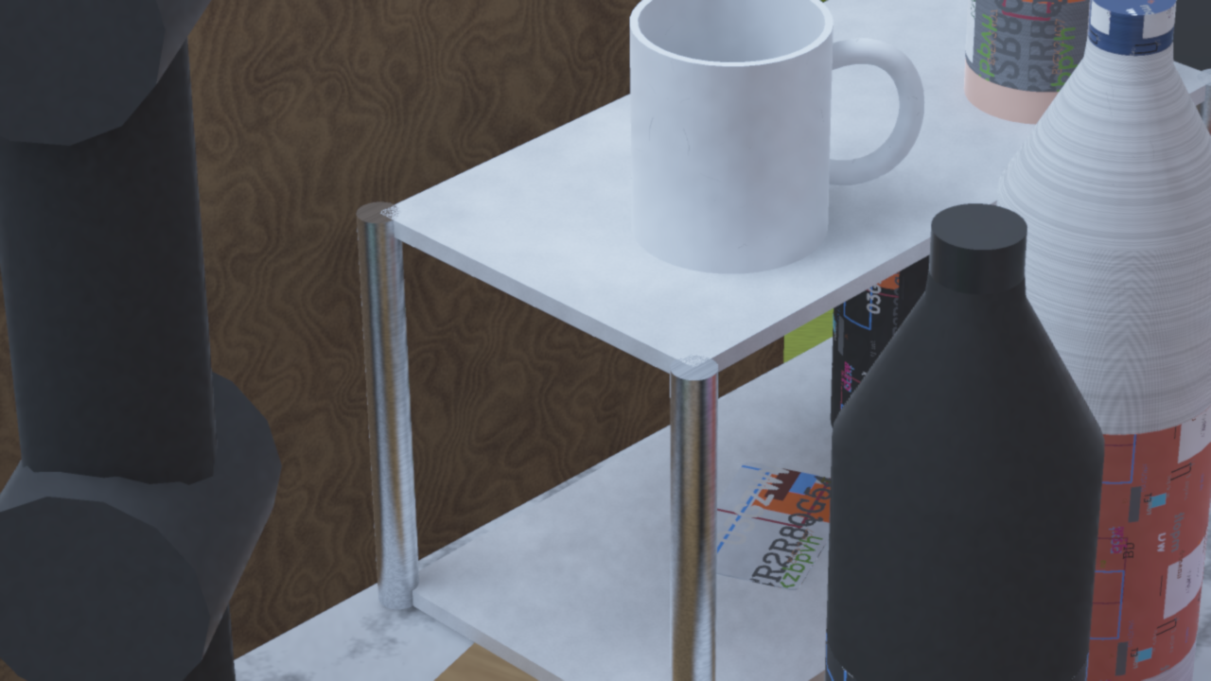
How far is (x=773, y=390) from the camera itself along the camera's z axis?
152.0 centimetres

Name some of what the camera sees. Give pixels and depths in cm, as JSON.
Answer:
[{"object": "card", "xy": [772, 525], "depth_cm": 142.4}]

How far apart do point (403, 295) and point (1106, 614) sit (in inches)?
11.97

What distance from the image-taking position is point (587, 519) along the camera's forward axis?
4.693ft

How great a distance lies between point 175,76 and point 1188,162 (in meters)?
0.380

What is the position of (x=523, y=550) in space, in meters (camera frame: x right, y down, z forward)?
(-0.035, 0.090, 1.411)

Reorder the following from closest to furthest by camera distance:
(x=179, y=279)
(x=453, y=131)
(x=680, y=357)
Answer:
(x=179, y=279), (x=680, y=357), (x=453, y=131)

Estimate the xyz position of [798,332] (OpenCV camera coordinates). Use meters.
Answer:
(0.143, -0.006, 2.443)

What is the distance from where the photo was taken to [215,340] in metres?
1.569

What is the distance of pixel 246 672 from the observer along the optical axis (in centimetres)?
135.4

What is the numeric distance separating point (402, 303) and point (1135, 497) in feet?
0.990

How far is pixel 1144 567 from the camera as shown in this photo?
4.084ft

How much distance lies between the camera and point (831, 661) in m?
1.102

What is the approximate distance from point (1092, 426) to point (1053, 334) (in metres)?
0.145

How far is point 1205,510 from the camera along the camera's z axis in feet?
4.129

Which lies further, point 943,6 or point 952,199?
point 943,6

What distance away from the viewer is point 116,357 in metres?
1.037

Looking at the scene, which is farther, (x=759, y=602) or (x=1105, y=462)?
(x=759, y=602)
